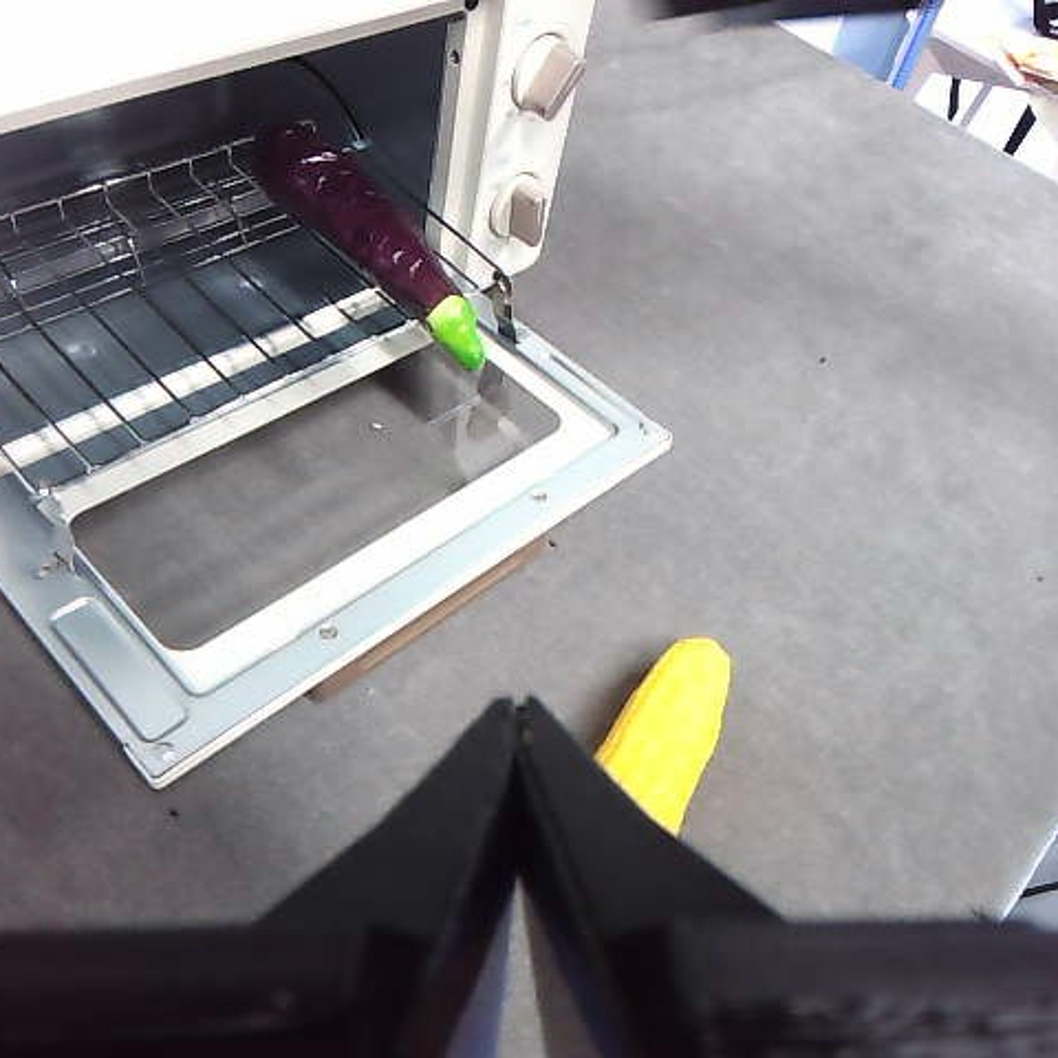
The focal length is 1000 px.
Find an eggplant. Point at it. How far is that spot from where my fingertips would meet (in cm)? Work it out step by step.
Where the fingertips would meet: at (522, 770), depth: about 12.3 cm
Eggplant: at (314, 181), depth: about 48.9 cm
Forward = object depth - fingertip depth = 48.9 - 12.3 = 36.6 cm
Right of the fingertips: about -9.9 cm
Down from the fingertips: about -19.9 cm
Distance = sqrt(forward^2 + right^2 + down^2) = sqrt(36.6^2 + (-9.9)^2 + (-19.9)^2) = 42.8 cm
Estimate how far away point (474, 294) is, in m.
0.548
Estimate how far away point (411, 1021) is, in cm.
6.8
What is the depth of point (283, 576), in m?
0.470
